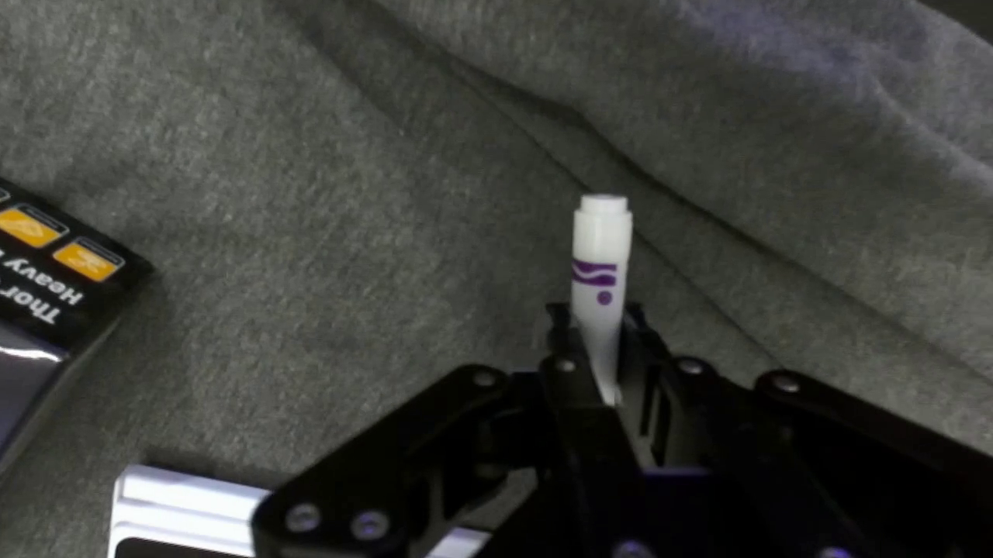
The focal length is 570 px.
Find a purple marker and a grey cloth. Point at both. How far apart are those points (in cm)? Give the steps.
Purple marker: at (601, 223), depth: about 14.9 cm
Grey cloth: at (339, 153), depth: about 17.7 cm
Offset across the image: about 8.0 cm
Depth offset = 17.7 - 14.9 = 2.8 cm
Distance = sqrt(offset across the image^2 + depth offset^2) = sqrt(8.0^2 + 2.8^2) = 8.5 cm
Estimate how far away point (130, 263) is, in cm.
18.0
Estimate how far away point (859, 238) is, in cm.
17.5
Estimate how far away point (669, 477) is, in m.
0.094
